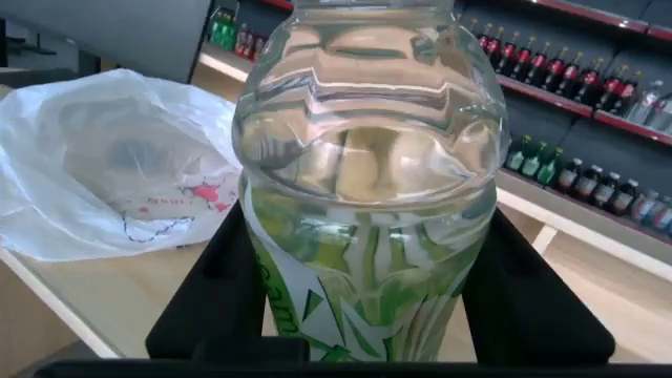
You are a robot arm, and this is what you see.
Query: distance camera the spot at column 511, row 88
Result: around 1705 mm
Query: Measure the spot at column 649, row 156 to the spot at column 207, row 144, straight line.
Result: around 1973 mm
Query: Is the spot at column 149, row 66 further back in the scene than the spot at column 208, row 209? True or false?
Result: true
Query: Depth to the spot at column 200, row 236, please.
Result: around 429 mm
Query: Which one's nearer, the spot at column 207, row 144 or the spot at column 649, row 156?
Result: the spot at column 207, row 144
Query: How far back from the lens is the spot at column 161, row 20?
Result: around 695 mm
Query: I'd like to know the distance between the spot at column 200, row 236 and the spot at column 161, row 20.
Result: around 521 mm
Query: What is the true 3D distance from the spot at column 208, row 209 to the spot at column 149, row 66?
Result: around 388 mm
